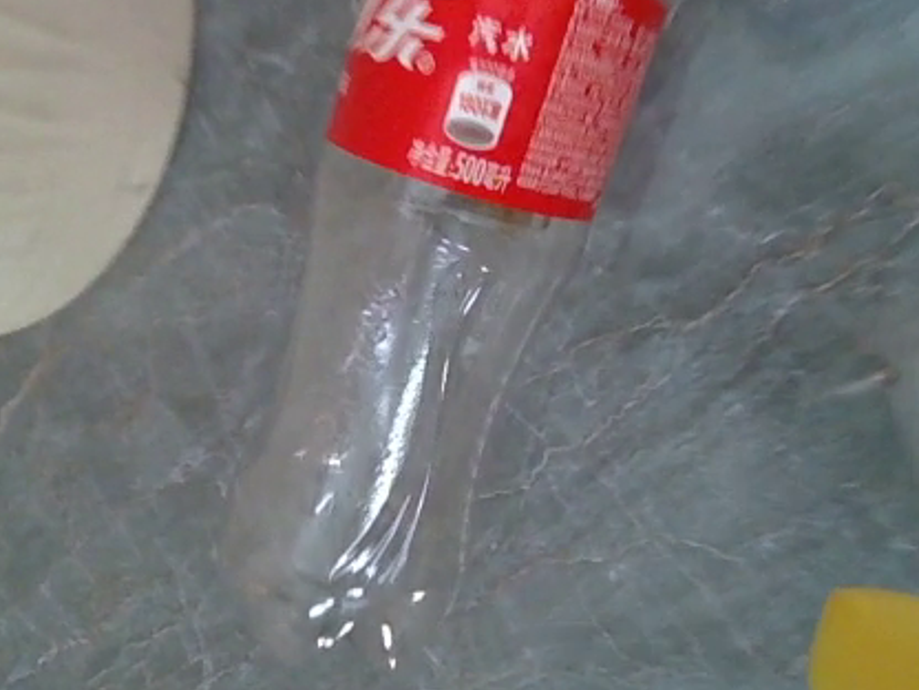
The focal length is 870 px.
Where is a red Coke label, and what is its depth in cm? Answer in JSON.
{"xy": [500, 56], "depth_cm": 15.6}
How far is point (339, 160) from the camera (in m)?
0.180
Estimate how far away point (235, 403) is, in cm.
26.6
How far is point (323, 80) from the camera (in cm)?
23.9
